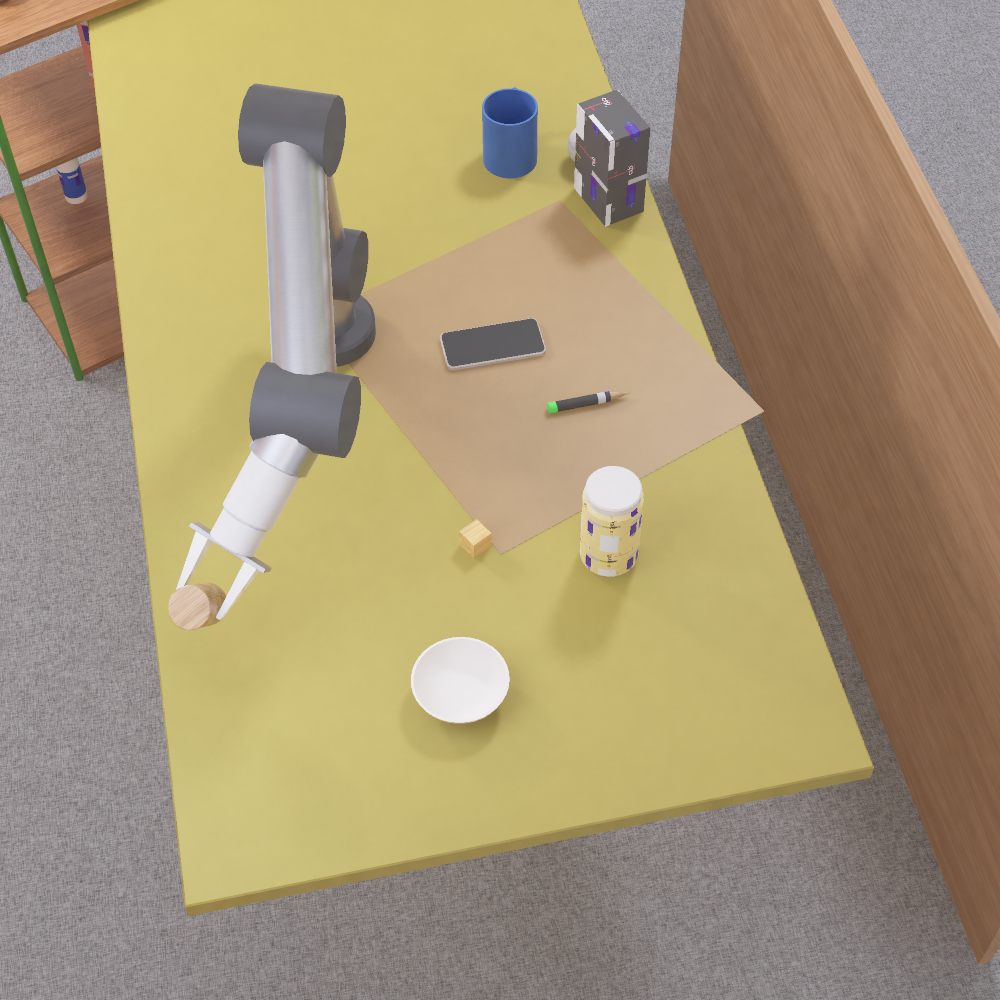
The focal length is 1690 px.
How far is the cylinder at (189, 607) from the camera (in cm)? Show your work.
True size ≈ 6.5 cm
Edges: (168, 611), (223, 601)
Size in the image = √((223 - 168)² + (611 - 601)²) = 56 px
Distance = focal length × true size / size in the image = 1690 × 6.5 / 56 = 196.2 cm
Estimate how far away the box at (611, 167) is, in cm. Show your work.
True size ≈ 19.5 cm
Edges: (609, 224), (614, 90)
Size in the image = √((614 - 609)² + (224 - 90)²) = 134 px
Distance = focal length × true size / size in the image = 1690 × 19.5 / 134 = 245.9 cm
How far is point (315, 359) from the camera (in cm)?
195.3
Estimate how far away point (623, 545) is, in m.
2.101
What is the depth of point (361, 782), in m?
1.990
